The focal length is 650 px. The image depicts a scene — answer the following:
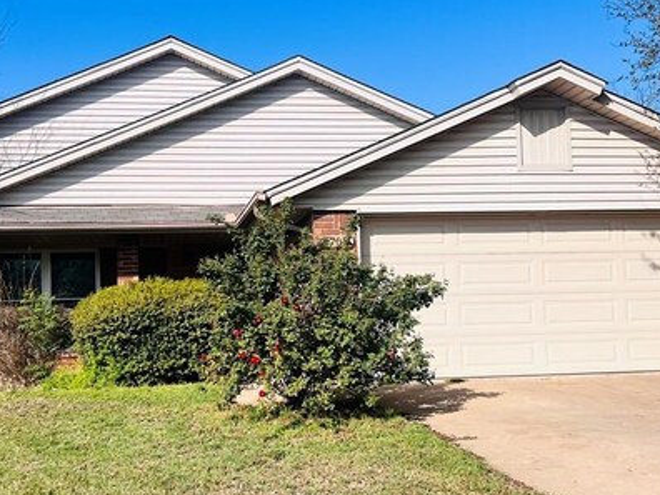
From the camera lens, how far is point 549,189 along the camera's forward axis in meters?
9.91

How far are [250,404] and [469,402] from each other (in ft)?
8.71

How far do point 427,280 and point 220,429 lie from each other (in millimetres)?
2688

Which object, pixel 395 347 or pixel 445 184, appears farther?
pixel 445 184

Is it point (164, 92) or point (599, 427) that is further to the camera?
point (164, 92)

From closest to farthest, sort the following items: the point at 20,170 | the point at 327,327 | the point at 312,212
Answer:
the point at 327,327
the point at 312,212
the point at 20,170

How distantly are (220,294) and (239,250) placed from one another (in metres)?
0.59

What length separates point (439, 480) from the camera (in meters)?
4.68

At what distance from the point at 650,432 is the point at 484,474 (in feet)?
7.71

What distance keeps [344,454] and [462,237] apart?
5251 mm

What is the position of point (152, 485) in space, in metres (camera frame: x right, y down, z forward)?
(-1.30, 1.75, 4.57)

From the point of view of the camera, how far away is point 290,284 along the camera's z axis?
6.71 metres

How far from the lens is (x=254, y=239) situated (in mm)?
7070

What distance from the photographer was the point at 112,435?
615cm

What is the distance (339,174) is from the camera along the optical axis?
922 cm

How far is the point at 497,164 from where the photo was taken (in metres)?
9.81

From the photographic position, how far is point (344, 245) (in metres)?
7.08

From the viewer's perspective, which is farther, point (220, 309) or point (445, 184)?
point (445, 184)

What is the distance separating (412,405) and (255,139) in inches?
291

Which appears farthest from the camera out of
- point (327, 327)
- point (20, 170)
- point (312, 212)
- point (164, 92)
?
point (164, 92)

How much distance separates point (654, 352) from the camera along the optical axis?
10.2 m

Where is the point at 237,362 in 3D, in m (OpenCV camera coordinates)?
(-0.97, 1.21, 6.67)

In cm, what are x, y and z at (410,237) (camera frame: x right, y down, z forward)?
(119, -14, 982)
